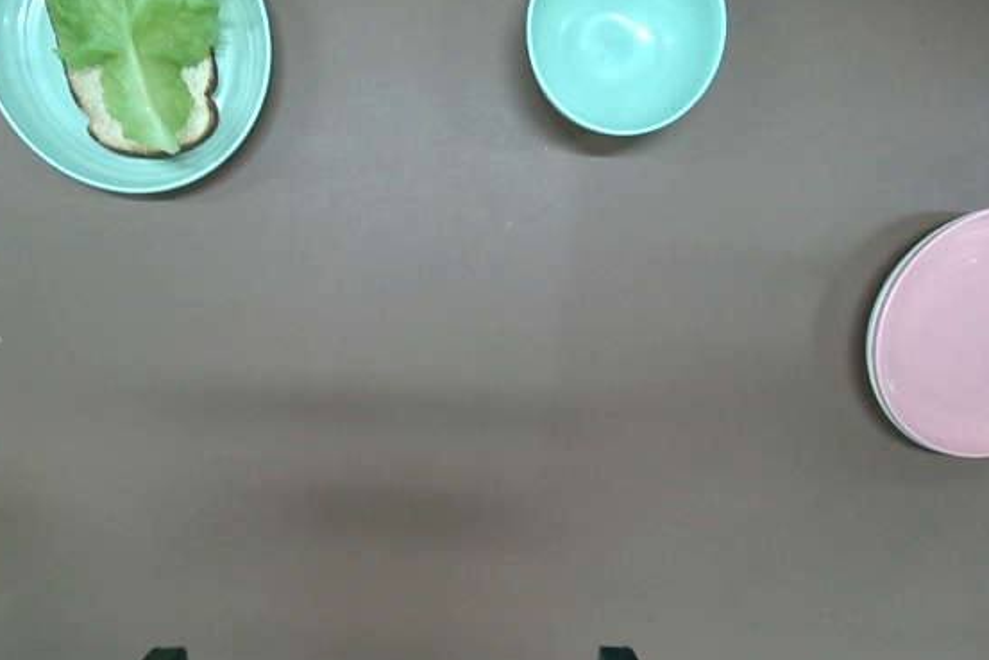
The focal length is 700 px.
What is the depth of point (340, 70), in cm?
50.3
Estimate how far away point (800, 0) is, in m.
0.505
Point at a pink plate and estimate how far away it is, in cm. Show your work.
Position in the image: (952, 333)
Opposite edges: (935, 231), (935, 449)
Apparent size = 449 − 231 = 218 px
Physical size ≈ 17.5 cm
Distance from the camera = focal length × physical size / apparent size = 700 × 17.5 / 218 = 56.2 cm
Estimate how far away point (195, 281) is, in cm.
52.9
